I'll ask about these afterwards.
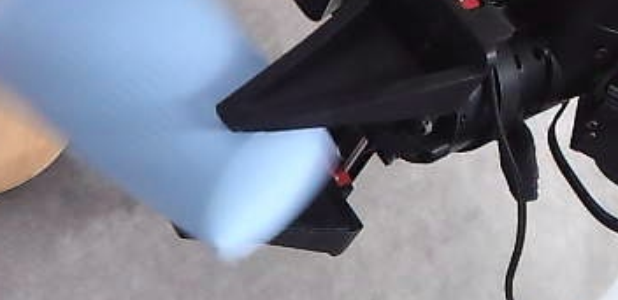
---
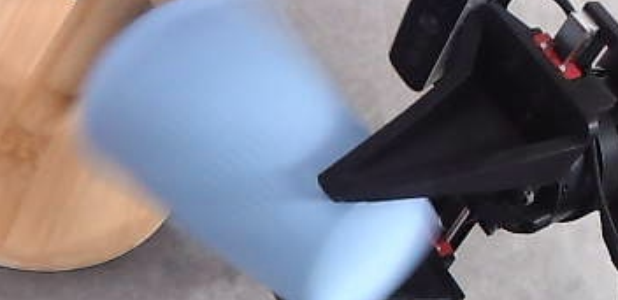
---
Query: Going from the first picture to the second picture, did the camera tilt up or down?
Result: Up.
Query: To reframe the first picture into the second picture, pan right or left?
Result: Left.
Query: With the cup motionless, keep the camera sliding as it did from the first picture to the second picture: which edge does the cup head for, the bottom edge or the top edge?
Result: The bottom edge.
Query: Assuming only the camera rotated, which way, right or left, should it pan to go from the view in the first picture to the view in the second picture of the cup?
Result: Left.
